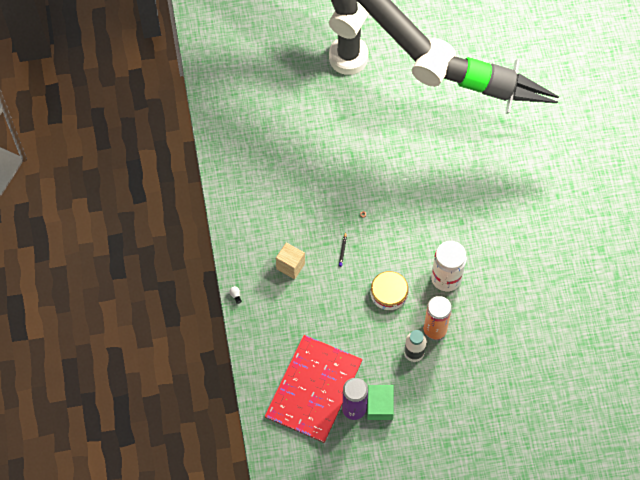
How much distance separates the camera from the can at x=354, y=398? [feet] Reply in plain English.
The can at x=354, y=398 sits 10.3 feet from the camera.
How far is the book at x=313, y=388 to the spot at pixel x=169, y=119? [feet] Reply in plain English.
Measured point to point, the book at x=313, y=388 and the spot at pixel x=169, y=119 are 5.1 feet apart.
What's the distance from my viewpoint to the block at x=380, y=402? [feet] Reply in plain English.
As far as I can tell, the block at x=380, y=402 is 10.7 feet from the camera.
What's the camera's distance to the spot at pixel x=341, y=196? [feet] Reply in plain English.
Along the camera's viewing axis, the spot at pixel x=341, y=196 is 11.5 feet out.
What is the depth value of the spot at pixel x=356, y=403? [feet] Reply in plain English.
In this image, the depth of the spot at pixel x=356, y=403 is roughly 10.4 feet.
I wonder if the spot at pixel x=348, y=137 is further away from the camera than the spot at pixel x=169, y=119. Answer yes or no.
No.
distance camera the book at x=313, y=388
[feet] Reply in plain English.
In this image, the depth of the book at x=313, y=388 is roughly 10.8 feet.
